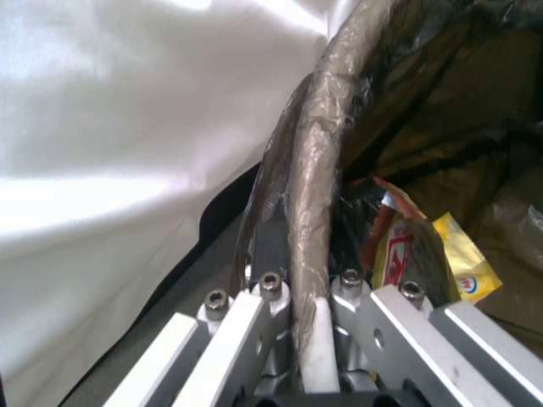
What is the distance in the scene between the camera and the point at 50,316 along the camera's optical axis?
0.15 m

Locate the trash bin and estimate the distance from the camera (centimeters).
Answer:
(317,186), 10.8 centimeters

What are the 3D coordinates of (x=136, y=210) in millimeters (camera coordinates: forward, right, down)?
(174, -85, 2)

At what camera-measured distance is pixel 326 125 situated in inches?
4.41

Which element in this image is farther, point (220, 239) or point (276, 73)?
point (220, 239)

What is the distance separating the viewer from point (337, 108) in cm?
11.4

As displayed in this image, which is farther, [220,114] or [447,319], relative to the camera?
[220,114]

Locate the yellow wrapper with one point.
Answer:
[452, 260]

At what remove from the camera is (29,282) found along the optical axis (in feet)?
0.45

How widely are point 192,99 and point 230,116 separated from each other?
34 millimetres

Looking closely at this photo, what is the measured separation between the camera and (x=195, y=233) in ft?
0.86

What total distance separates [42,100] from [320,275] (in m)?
0.14

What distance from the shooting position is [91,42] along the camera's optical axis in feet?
0.45

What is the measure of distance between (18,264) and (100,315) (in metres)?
0.08

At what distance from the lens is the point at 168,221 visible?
0.21m

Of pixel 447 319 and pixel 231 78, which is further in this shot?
pixel 231 78

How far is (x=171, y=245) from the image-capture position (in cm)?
23.5

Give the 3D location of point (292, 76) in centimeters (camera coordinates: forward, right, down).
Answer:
(23.3, 1.8, -8.2)
